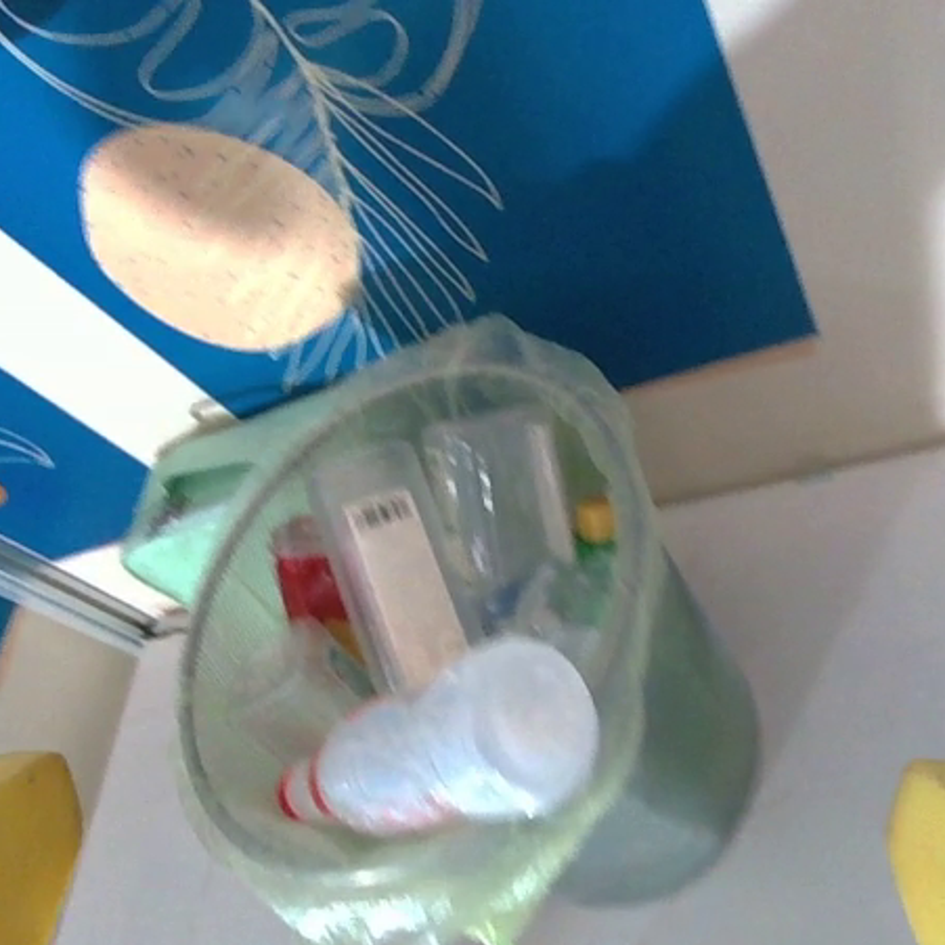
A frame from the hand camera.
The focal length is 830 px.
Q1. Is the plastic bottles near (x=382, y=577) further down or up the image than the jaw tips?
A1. up

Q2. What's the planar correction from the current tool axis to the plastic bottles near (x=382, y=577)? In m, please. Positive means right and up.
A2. [-0.05, -0.13]

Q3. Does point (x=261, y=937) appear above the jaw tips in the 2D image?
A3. no

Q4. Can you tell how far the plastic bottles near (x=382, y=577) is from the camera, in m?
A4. 0.39

